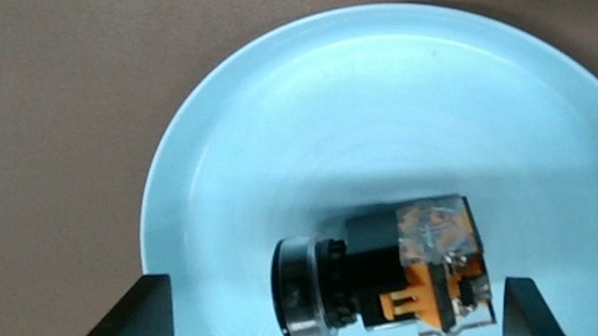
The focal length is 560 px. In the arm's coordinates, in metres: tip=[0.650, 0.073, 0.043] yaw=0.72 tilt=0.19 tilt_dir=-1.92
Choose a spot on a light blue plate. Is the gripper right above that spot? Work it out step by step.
Light blue plate: at (340, 90)
Where the gripper would land: (344, 292)
Gap right in the image ~ -0.007 m
Gap up in the image ~ 0.058 m
Image right, in the arm's axes = (cos(yaw), sin(yaw)) = (cos(0.72), sin(0.72)) = (0.752, 0.659)
Image up, in the arm's axes = (-sin(yaw), cos(yaw)) = (-0.659, 0.752)
Move = gap right * image right + gap up * image up = -0.007 * (0.752, 0.659) + 0.058 * (-0.659, 0.752) = (-0.043, 0.039) m
New position = tip + move = (0.650, 0.073) + (-0.043, 0.039) = (0.607, 0.112) m
Length of the move = sqrt((-0.043)**2 + 0.039**2) = 0.058 m
Lined up (within 0.02 m)? 0.058 >= 0.02, so no
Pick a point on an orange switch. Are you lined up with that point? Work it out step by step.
Orange switch: at (383, 271)
Where the gripper would land: (344, 292)
Gap right in the image ~ 0.012 m
Gap up in the image ~ 0.007 m
Image right, in the arm's axes = (cos(yaw), sin(yaw)) = (cos(0.72), sin(0.72)) = (0.752, 0.659)
Image up, in the arm's axes = (-sin(yaw), cos(yaw)) = (-0.659, 0.752)
Move = gap right * image right + gap up * image up = 0.012 * (0.752, 0.659) + 0.007 * (-0.659, 0.752) = (0.004, 0.013) m
New position = tip + move = (0.650, 0.073) + (0.004, 0.013) = (0.654, 0.086) m
Length of the move = sqrt(0.004**2 + 0.013**2) = 0.014 m
Lined up (within 0.02 m)? 0.014 < 0.02, so yes
